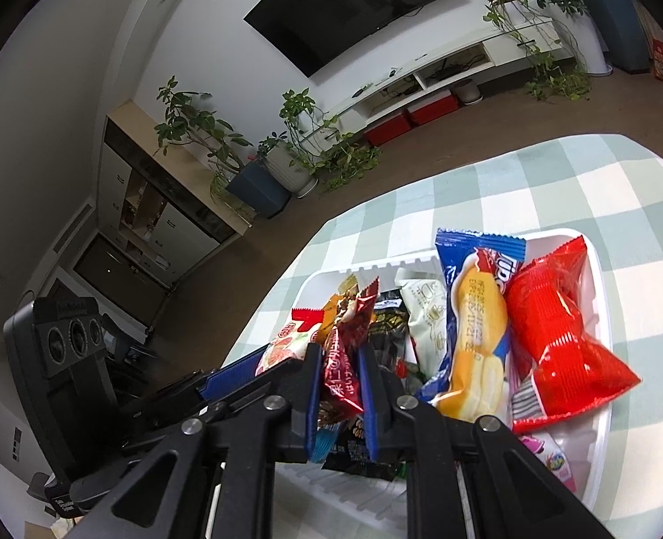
am i right that the spot at (321, 179) is further from camera than the spot at (403, 164)
Reply YES or NO.

YES

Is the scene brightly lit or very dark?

Fairly bright, indoor lighting

Estimate depth: the spot at (159, 106). Report lengths in metres. Answer in a sentence.

The distance between the lens and the spot at (159, 106) is 2.12 m.

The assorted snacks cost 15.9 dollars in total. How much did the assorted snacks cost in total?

15.9 dollars

Seen from the camera, which is farther off, the spot at (340, 88) or the dark-red packet @ (343, 356)? Answer in a sentence.

Between the spot at (340, 88) and the dark-red packet @ (343, 356), the object deeper in the scene is the spot at (340, 88).

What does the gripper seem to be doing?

Picking up a packaged snack

Determine the distance from the dark-red packet @ (343, 356) to the spot at (321, 179). Report lengths in metres. Answer in a sentence.

A string stretched from the dark-red packet @ (343, 356) to the spot at (321, 179) would measure 2.24 m.

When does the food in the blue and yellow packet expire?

Can't tell from the photo

